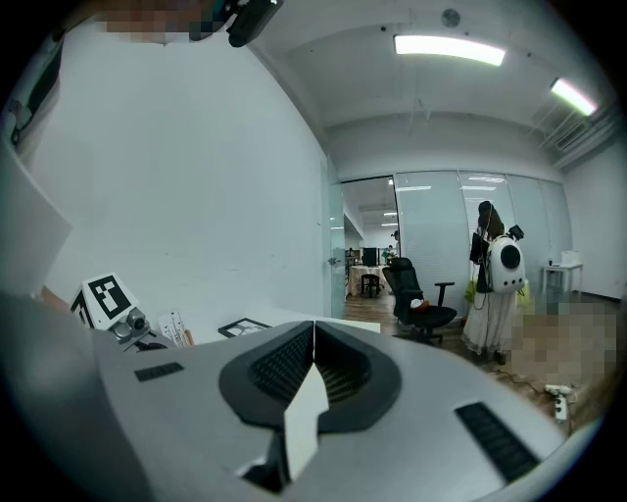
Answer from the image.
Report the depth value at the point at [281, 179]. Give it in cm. 96.0
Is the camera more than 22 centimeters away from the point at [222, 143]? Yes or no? yes
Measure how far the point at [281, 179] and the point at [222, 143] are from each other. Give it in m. 0.478
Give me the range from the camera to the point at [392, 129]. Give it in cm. 194.8
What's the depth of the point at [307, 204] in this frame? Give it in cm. 133.1
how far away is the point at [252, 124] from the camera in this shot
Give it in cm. 66.6
